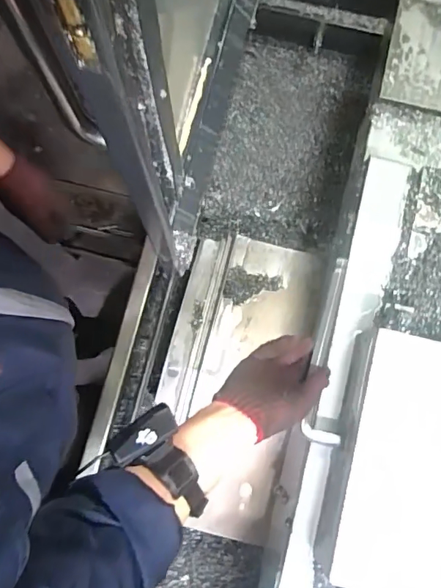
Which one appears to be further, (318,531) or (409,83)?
(409,83)

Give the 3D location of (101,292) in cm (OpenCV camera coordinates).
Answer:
(-37.2, -0.6, 147.5)

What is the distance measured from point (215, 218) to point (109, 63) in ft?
2.63

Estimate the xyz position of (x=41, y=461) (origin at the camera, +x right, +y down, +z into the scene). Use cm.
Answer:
(-13.9, 13.0, 36.8)

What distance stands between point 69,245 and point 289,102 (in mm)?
719

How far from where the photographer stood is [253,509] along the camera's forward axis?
2.702 feet

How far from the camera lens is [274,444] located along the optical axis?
810mm

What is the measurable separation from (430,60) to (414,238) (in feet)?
1.13

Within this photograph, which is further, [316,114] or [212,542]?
[316,114]

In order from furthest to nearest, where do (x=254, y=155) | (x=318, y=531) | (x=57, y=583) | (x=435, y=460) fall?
1. (x=254, y=155)
2. (x=318, y=531)
3. (x=435, y=460)
4. (x=57, y=583)

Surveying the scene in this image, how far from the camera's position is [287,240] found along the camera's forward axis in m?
1.09

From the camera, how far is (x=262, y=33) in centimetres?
112.8

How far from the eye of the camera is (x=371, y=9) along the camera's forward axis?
98.2 cm

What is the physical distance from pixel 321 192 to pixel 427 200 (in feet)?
1.35

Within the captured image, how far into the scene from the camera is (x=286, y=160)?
1106 millimetres

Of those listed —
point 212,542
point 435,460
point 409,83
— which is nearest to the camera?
point 435,460

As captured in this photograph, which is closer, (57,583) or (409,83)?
(57,583)

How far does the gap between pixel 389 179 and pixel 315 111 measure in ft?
1.64

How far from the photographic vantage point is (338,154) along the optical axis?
1.11 m

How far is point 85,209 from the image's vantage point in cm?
108.5

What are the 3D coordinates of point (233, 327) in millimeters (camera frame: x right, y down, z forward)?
(22, 58, 826)

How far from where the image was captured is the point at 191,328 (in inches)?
33.78

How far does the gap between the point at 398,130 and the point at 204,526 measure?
2.433ft
